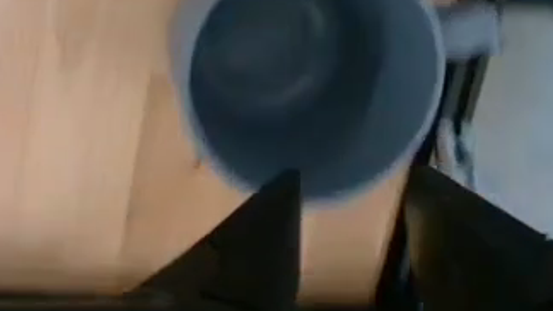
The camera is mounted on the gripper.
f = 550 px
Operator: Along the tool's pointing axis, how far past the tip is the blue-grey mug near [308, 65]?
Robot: 16.0 cm.
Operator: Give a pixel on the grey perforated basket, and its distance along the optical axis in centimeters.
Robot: Not in this picture.
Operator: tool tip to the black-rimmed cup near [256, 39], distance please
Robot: No black-rimmed cup visible.
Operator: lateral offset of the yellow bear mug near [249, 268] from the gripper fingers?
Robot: Not found.
